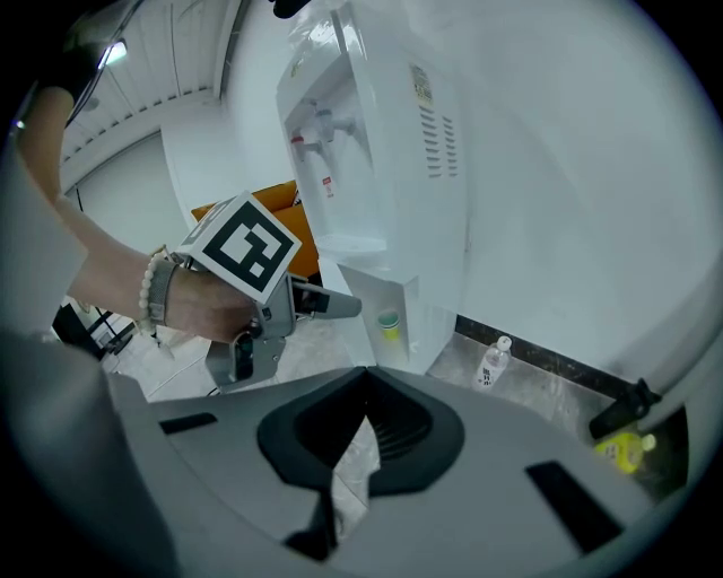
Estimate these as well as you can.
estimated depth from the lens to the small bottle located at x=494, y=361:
33.2 cm
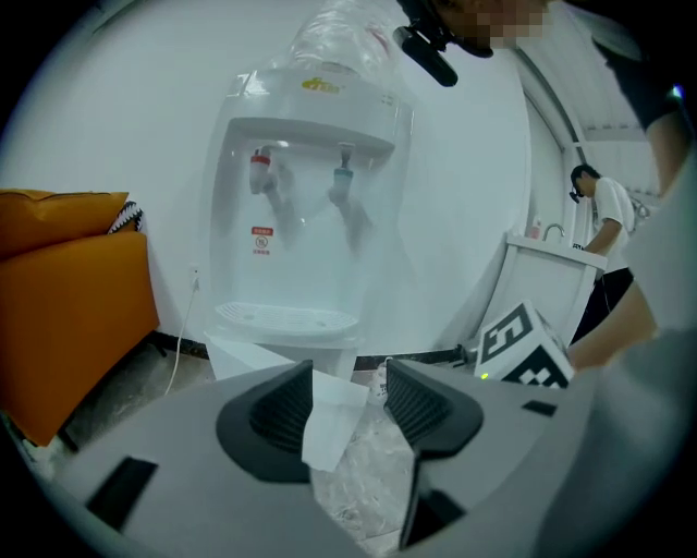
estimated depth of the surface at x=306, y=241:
24.7 cm
